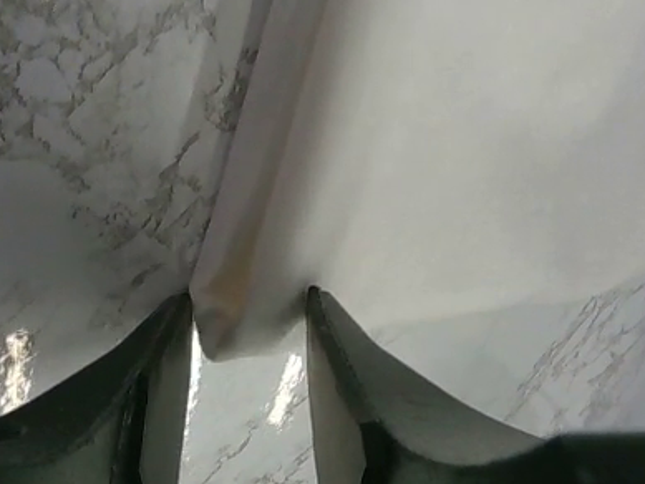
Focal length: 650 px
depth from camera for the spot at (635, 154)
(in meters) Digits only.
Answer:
0.216
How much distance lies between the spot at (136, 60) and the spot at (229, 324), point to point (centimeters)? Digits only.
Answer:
6.5
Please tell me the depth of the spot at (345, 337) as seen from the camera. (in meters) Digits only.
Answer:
0.115
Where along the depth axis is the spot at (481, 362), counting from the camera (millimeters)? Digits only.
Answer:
272
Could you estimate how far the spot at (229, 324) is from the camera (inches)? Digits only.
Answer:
5.9
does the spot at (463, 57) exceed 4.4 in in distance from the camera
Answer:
Yes
